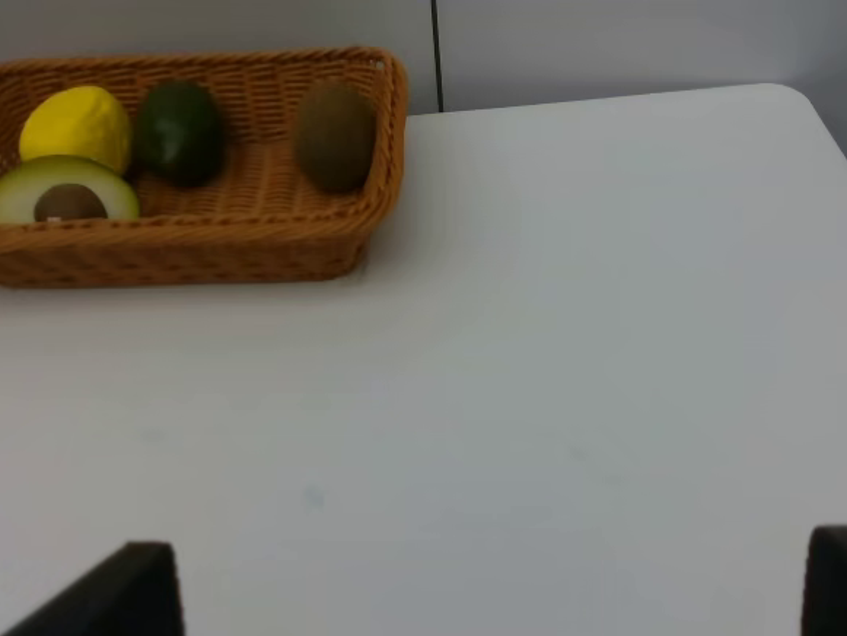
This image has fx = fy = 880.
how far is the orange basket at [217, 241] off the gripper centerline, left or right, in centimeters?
13.6 cm to the left.
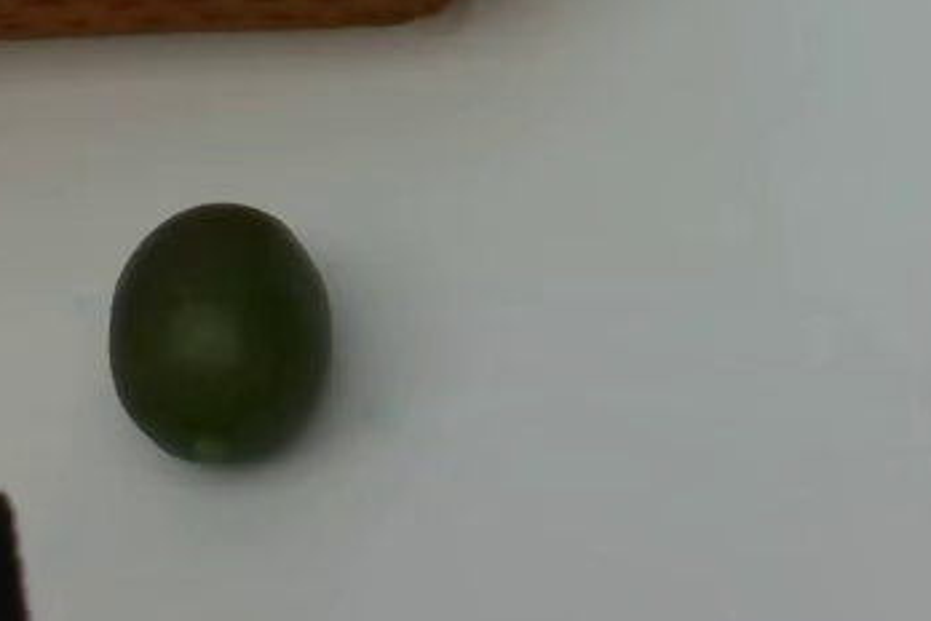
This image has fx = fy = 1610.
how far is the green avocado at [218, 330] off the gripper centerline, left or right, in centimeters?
8.5 cm to the left.
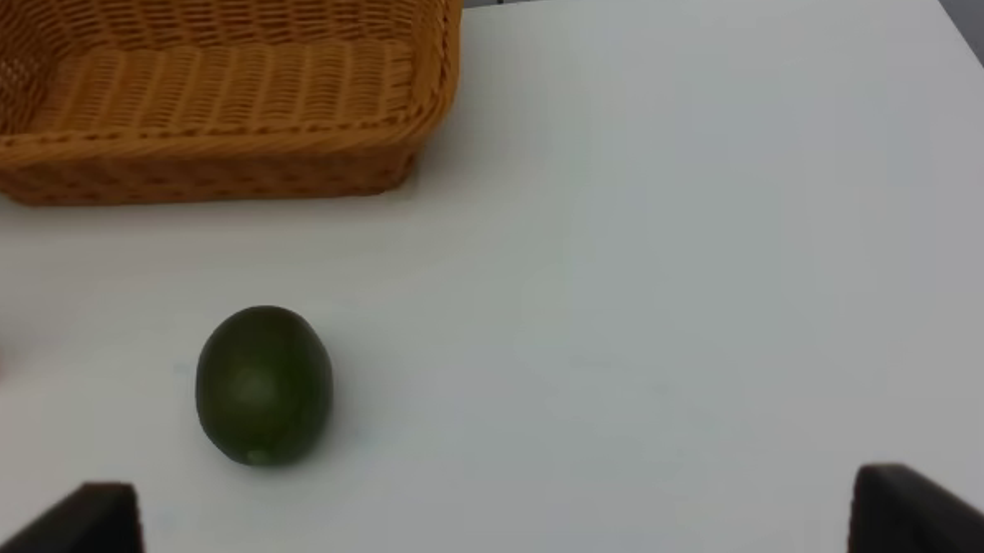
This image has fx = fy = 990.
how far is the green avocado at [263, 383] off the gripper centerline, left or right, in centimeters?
8.5 cm to the left.
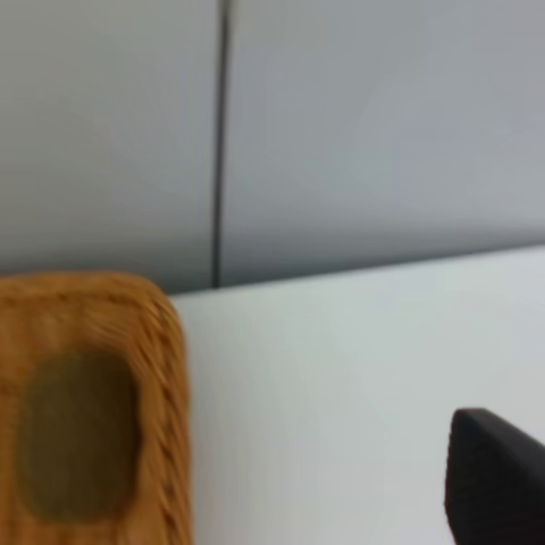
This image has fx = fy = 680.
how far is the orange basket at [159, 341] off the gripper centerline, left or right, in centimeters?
1.3 cm to the left.
